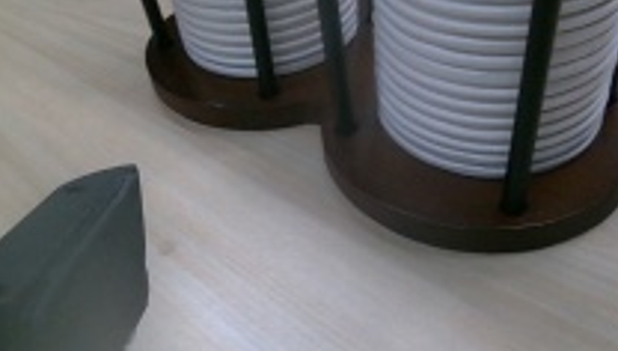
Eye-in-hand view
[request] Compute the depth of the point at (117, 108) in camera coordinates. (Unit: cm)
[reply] About 26.8 cm.
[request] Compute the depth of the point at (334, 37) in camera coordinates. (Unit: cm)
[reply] About 19.5 cm.
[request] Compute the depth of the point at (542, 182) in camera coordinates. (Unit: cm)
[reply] About 19.2 cm.
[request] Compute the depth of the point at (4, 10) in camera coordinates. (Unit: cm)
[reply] About 35.0 cm.
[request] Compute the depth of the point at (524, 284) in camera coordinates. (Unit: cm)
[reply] About 18.0 cm.
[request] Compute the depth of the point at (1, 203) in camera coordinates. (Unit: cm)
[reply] About 23.4 cm.
